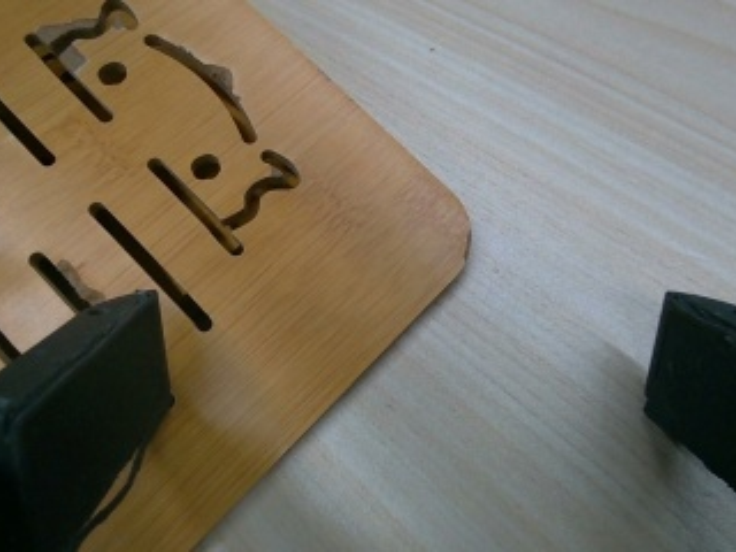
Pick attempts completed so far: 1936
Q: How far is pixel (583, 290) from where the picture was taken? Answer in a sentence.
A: The camera is 4in from pixel (583, 290).
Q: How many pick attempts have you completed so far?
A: I have completed 1936 pick attempts so far.
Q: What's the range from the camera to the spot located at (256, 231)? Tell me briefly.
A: Maybe 4in.
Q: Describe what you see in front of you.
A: A brown wooden board with slots, holes and curvy cut-outs lies on a pale wood-grain surface, with two dark gripper fingers at the left and right edges.
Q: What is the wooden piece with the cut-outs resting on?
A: It is resting on a pale surface with a wood-grain pattern.
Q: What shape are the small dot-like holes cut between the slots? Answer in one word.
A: Round
